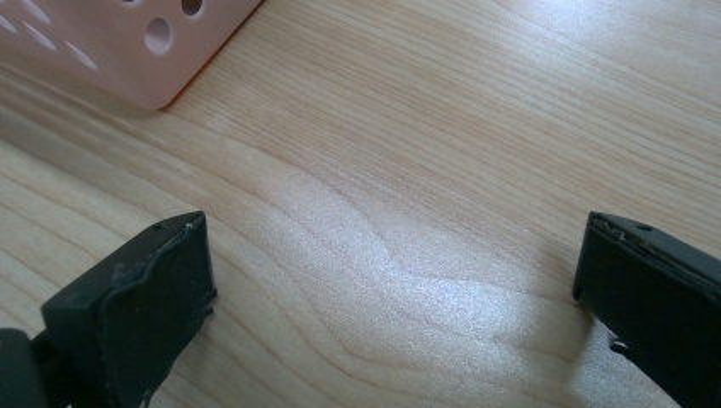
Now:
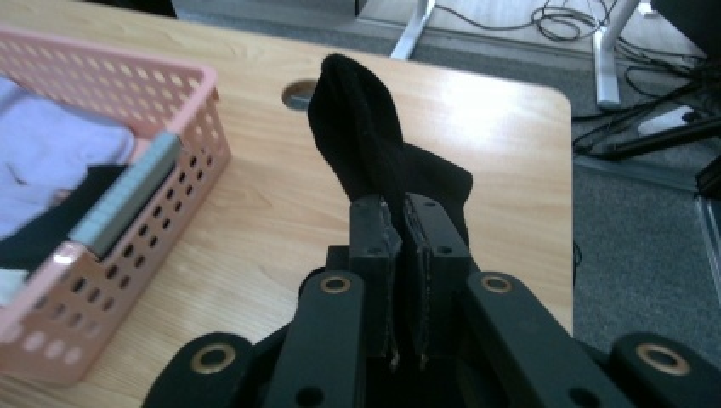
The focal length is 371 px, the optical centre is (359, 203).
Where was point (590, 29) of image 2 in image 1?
out of view
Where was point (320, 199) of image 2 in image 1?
out of view
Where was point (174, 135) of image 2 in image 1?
out of view
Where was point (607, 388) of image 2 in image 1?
on the gripper
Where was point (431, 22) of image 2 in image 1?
out of view
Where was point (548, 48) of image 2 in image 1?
out of view
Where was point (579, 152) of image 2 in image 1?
out of view
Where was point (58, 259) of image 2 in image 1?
out of view
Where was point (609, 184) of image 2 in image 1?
out of view
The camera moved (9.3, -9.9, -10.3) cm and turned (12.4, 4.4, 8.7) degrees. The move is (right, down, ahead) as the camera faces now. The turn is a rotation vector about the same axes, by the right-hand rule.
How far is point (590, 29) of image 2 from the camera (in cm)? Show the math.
Same point in image 1: out of view, so can't triangulate
Depth by eye ≈ 153.3 cm
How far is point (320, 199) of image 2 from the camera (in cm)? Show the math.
Same point in image 1: out of view, so can't triangulate
Depth by eye ≈ 29.4 cm
